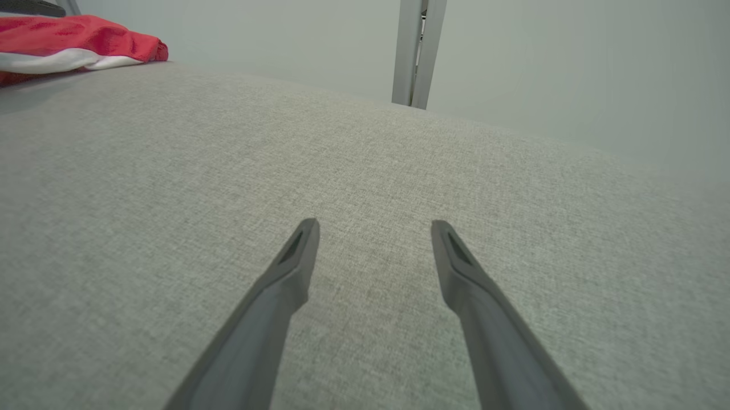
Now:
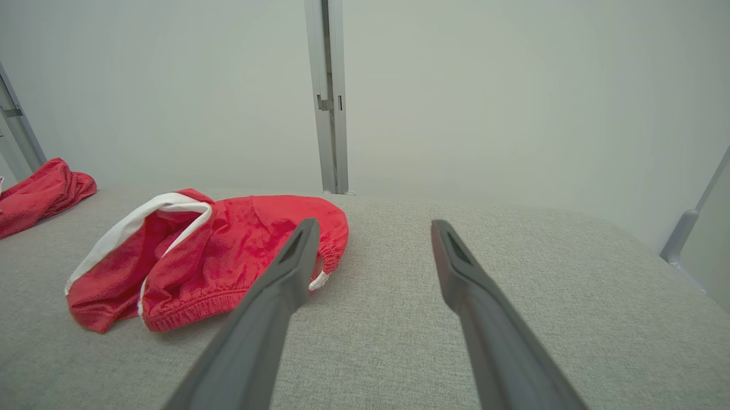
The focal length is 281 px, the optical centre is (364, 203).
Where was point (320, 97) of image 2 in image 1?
out of view
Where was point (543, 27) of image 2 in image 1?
out of view
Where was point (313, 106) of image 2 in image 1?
out of view
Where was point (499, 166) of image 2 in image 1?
[674, 114]
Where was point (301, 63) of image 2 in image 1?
out of view
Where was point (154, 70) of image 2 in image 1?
out of view
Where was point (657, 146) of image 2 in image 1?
out of view
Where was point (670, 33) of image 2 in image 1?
out of view
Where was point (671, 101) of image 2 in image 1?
out of view
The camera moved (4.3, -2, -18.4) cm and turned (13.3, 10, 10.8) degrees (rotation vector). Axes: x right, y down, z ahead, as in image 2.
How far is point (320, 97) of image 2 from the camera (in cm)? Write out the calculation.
Same point in image 1: out of view, so can't triangulate
Depth by eye ≈ 70.8 cm
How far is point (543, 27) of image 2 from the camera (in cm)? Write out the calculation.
Same point in image 1: out of view, so can't triangulate
Depth by eye ≈ 58.0 cm
